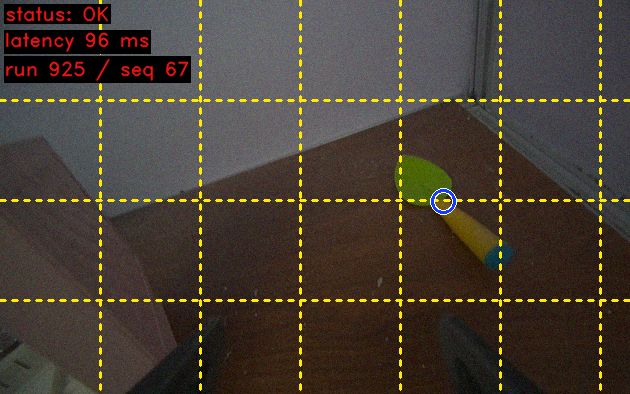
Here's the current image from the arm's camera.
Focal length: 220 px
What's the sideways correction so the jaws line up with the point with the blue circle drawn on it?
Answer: right by 15.8cm
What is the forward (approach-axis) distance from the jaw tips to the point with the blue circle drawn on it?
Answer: approximately 19.5cm
